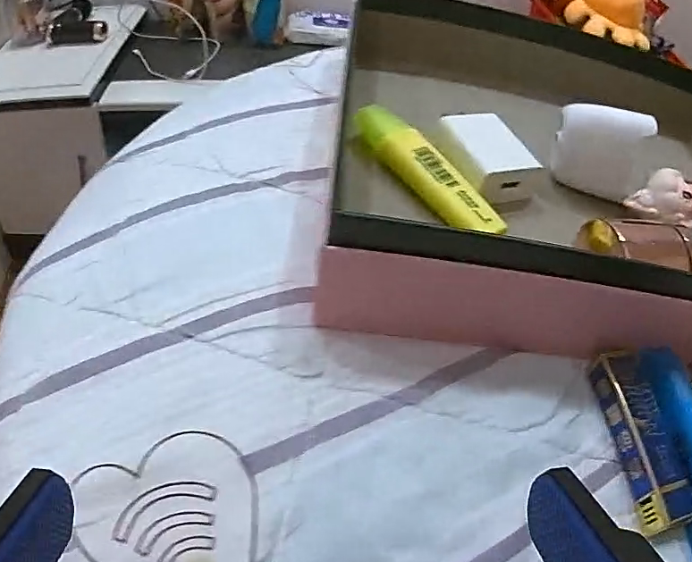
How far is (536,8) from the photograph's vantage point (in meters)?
1.03

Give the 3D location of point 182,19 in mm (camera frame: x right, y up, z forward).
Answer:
(-321, 541, 1003)

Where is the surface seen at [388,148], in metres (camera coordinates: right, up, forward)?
(0.023, 0.068, 0.280)

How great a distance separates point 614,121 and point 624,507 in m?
0.20

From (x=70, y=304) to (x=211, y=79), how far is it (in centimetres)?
81.2

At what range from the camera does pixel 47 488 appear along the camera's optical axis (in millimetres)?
92

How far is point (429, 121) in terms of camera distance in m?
0.33

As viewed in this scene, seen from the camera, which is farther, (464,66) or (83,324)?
(464,66)

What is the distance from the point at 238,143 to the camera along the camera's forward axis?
0.29 meters

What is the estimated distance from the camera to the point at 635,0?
0.89 meters

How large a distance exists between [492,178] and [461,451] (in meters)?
0.14

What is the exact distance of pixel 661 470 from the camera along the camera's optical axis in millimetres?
184

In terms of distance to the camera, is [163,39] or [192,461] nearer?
[192,461]

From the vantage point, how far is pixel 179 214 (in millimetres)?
251

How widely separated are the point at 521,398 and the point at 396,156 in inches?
5.37

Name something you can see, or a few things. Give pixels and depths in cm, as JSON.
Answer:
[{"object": "white rounded case", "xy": [600, 152], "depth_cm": 27.4}, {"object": "white charger", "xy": [493, 161], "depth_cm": 27.0}, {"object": "yellow highlighter", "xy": [426, 170], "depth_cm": 27.0}, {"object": "copper cylinder", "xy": [649, 246], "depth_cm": 21.3}]

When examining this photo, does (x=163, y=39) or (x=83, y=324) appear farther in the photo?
(x=163, y=39)

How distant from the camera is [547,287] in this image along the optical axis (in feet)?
0.65
